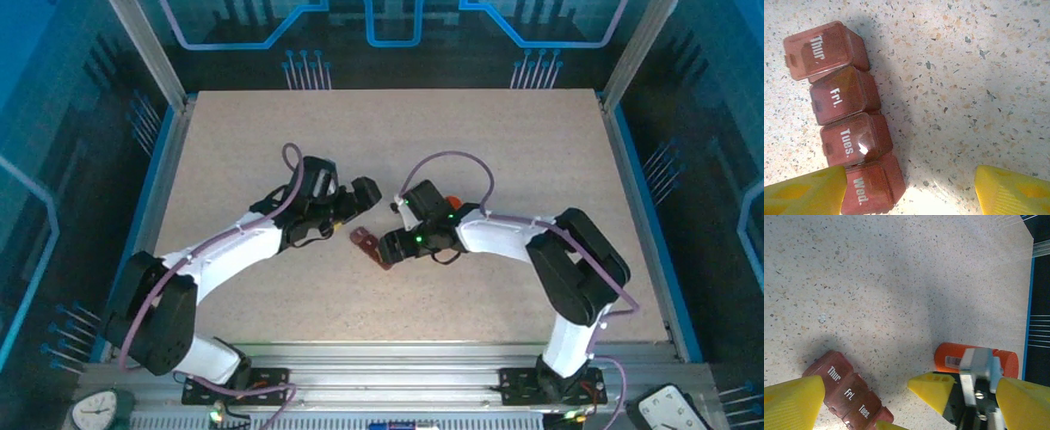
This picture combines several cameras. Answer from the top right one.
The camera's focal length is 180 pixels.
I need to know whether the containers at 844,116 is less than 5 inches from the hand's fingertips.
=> yes
